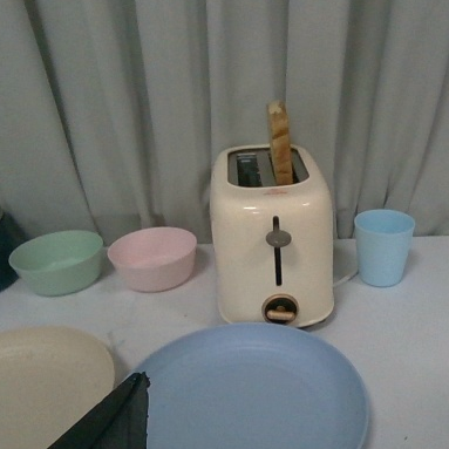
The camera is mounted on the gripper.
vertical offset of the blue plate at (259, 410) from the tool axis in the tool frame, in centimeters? down: 26.0 centimeters
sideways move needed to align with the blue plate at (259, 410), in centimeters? left: 2.9 centimeters
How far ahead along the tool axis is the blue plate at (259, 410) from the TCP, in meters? 0.234 meters
